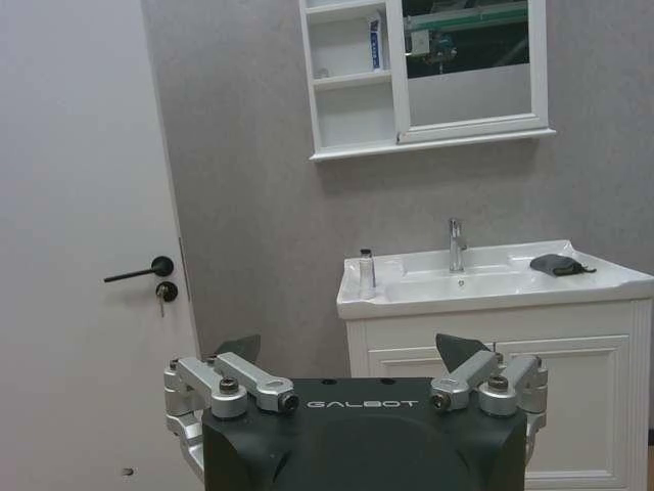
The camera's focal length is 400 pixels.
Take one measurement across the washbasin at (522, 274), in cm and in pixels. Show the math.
Real size ≈ 79.7 cm
Edge pixels: (339, 288), (627, 267)
Apparent size = √((627 - 339)² + (288 - 267)²) = 289 px
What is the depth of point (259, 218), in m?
1.53
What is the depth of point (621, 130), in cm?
135.5
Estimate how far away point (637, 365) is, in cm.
101.9
